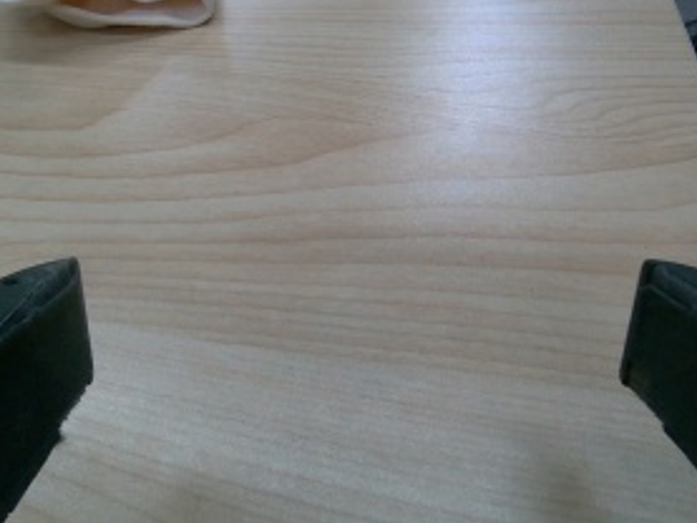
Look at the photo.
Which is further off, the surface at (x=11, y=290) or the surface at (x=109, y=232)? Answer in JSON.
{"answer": "surface at (x=109, y=232)"}
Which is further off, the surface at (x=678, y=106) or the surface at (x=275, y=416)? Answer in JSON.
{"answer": "surface at (x=678, y=106)"}
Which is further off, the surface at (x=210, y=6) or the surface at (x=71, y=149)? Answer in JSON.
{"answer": "surface at (x=210, y=6)"}
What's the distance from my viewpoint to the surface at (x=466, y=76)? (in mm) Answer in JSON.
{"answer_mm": 195}
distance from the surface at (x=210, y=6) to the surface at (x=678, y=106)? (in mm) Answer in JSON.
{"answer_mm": 178}
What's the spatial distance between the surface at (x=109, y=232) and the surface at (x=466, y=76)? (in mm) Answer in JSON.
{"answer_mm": 131}
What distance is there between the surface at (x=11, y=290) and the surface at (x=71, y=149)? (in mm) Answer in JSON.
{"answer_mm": 121}
